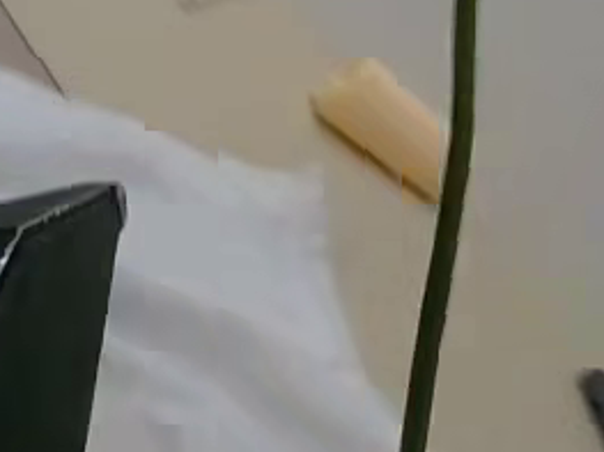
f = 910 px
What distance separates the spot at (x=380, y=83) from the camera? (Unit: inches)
That's 23.5 in.
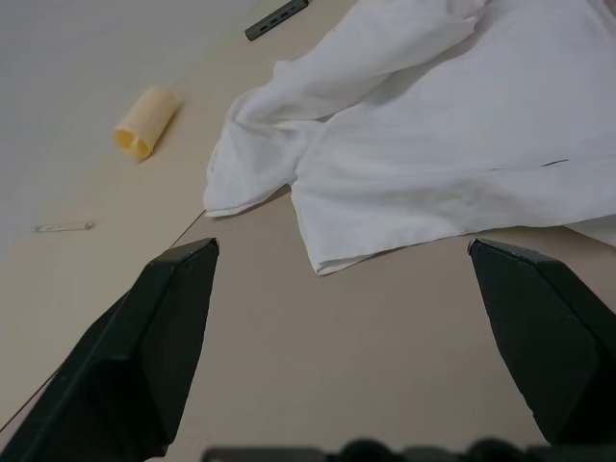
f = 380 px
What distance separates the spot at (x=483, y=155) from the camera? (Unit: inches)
That's 9.6 in.
